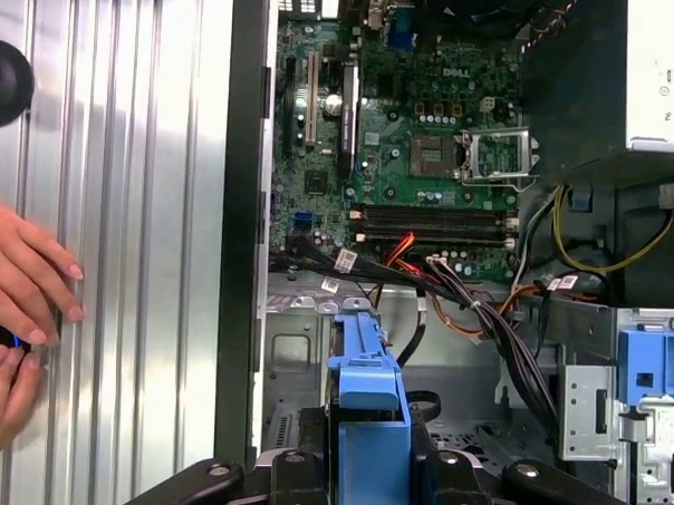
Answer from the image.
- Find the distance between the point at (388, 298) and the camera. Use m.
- 0.433m
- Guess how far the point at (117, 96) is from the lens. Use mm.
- 426mm
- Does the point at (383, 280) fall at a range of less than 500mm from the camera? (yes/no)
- yes
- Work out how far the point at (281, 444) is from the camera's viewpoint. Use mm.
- 351mm
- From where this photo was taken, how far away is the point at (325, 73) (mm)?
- 416mm
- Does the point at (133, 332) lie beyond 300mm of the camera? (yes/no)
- yes
